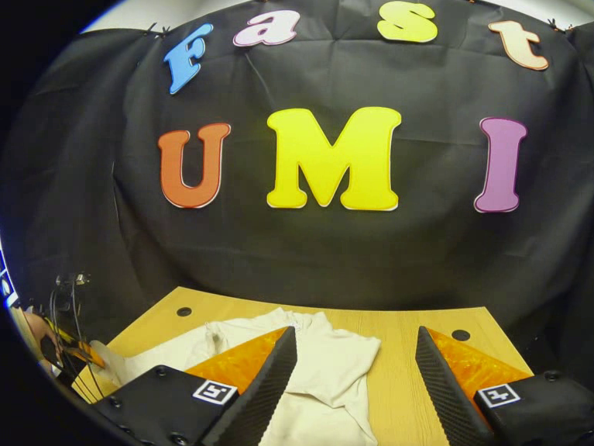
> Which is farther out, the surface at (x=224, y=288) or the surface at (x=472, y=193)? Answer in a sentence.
The surface at (x=224, y=288) is the farther one.
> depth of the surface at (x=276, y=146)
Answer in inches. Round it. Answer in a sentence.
It's roughly 28 inches from the lens.
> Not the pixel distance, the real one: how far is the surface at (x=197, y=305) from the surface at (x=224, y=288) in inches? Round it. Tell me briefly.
Roughly 5 inches in a straight line.
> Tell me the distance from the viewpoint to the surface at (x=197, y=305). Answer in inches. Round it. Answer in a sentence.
The depth is 31 inches.
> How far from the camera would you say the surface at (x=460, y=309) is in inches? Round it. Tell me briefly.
Depth: 25 inches.
